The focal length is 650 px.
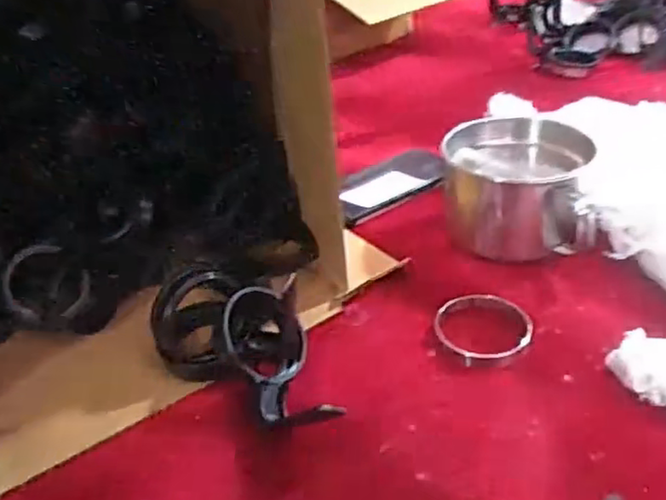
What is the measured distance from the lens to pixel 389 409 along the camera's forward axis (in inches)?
17.57

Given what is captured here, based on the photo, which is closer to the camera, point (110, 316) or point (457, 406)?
point (457, 406)

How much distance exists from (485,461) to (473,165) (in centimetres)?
29.2

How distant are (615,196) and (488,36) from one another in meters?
0.71

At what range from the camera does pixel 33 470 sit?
0.41 meters

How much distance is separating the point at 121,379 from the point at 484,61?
0.86 m

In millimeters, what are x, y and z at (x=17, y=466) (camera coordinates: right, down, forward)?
(-198, 136, 408)

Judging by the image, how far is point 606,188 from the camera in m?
0.60

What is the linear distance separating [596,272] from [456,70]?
689mm

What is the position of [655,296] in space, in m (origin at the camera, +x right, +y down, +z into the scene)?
(0.251, 0.037, 0.505)

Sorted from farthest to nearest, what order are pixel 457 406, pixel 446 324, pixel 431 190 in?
pixel 431 190 > pixel 446 324 > pixel 457 406

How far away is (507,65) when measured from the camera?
112.7 cm

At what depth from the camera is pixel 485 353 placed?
488mm

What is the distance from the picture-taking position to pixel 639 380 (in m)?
0.43

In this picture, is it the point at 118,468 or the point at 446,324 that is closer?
the point at 118,468

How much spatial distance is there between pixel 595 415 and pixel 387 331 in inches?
6.39

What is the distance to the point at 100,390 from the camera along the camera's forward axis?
0.55m

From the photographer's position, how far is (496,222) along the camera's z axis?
56.7cm

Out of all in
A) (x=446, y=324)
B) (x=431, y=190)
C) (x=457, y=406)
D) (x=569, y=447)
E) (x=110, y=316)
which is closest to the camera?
(x=569, y=447)

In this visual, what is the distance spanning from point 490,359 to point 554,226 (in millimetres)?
145

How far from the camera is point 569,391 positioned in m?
0.44

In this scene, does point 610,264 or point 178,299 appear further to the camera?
point 610,264

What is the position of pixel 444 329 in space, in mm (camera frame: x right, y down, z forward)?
(86, 61, 498)
